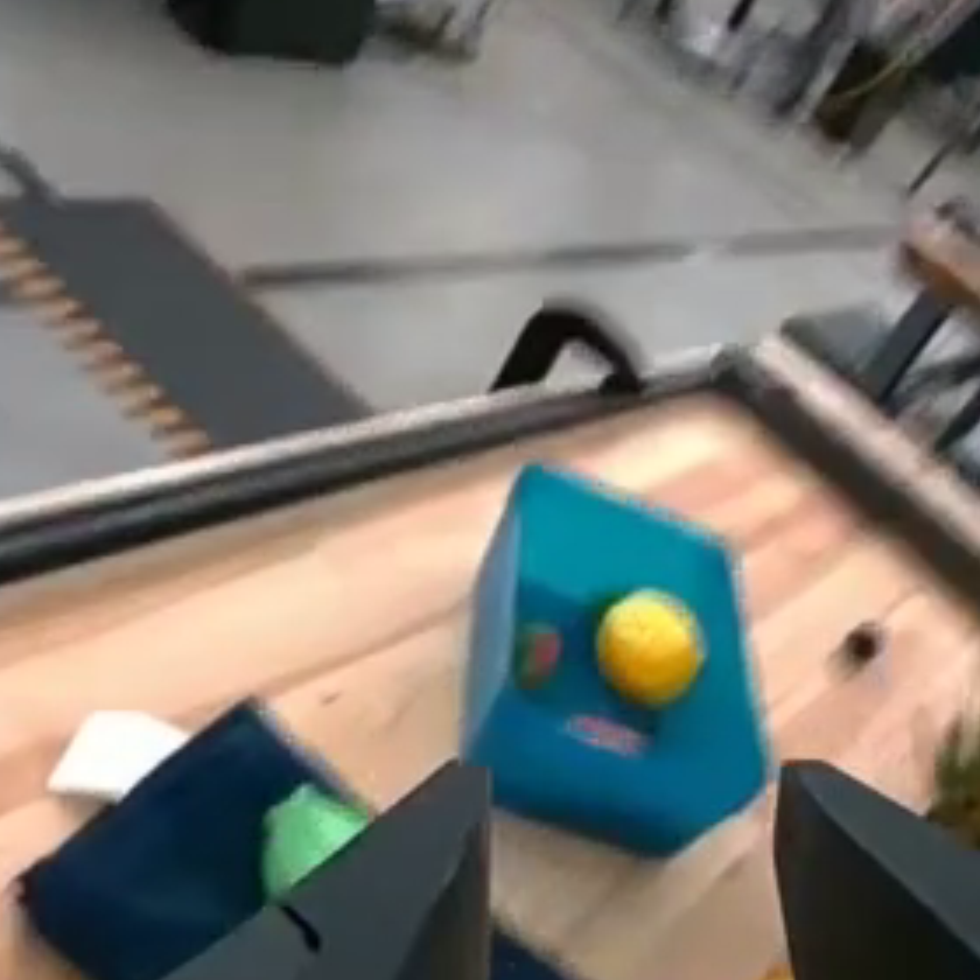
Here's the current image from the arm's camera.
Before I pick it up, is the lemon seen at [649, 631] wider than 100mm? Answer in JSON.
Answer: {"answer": false}
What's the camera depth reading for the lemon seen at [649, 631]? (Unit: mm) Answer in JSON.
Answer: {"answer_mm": 567}
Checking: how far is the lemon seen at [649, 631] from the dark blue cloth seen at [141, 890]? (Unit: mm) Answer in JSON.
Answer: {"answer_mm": 278}
